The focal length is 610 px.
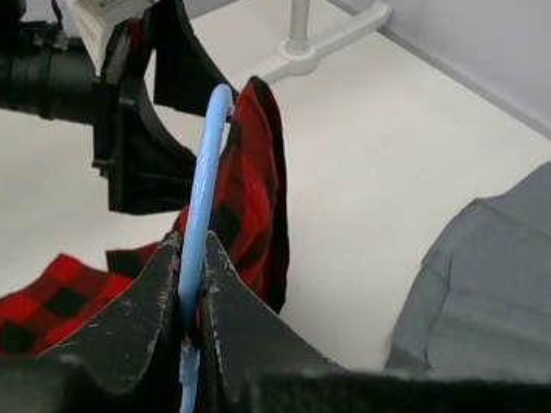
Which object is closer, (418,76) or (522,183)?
(522,183)

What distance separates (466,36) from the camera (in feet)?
2.835

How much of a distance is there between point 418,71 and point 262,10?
10.82 inches

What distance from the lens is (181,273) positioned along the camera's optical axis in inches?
4.49

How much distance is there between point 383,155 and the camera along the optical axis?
30.43 inches

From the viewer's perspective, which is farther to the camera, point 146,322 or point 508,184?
point 508,184

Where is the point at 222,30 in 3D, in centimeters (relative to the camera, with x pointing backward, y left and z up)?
(-93.9, 8.5, 27.9)

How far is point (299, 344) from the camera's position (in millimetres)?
85

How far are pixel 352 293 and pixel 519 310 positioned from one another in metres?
0.158

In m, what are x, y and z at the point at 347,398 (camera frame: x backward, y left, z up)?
(-0.034, -0.004, -0.010)

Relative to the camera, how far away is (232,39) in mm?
925

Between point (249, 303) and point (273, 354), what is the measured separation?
2.1 centimetres

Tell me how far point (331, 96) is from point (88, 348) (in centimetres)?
79.0

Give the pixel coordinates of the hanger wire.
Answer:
[206,170]

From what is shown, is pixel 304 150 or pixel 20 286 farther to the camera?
pixel 304 150

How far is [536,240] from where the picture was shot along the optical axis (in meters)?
0.687

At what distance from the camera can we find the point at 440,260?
0.666 metres

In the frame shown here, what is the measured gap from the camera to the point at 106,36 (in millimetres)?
319
